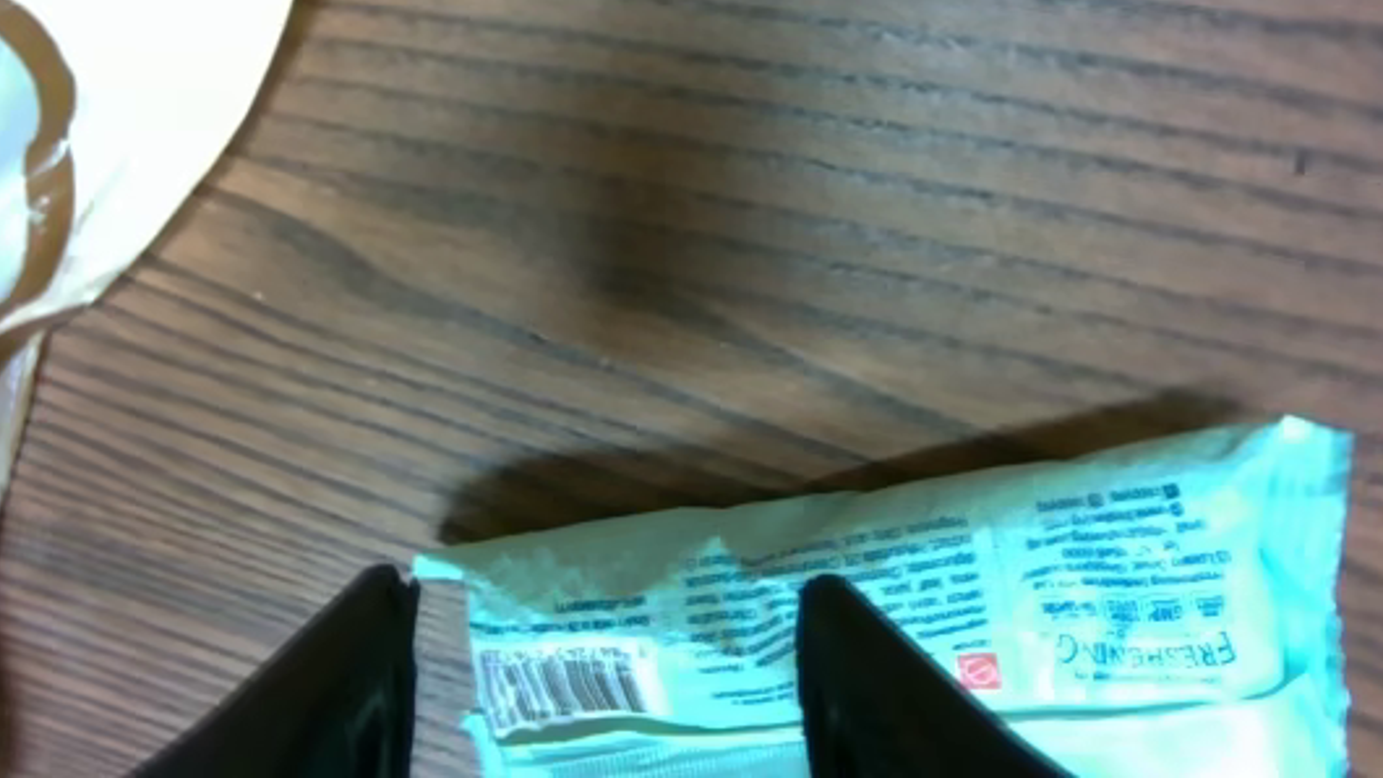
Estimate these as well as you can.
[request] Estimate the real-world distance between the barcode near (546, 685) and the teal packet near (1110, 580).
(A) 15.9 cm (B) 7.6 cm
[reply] B
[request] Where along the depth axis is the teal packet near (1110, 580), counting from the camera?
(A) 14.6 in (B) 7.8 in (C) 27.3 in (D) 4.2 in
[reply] D
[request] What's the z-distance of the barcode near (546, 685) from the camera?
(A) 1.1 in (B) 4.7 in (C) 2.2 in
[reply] B
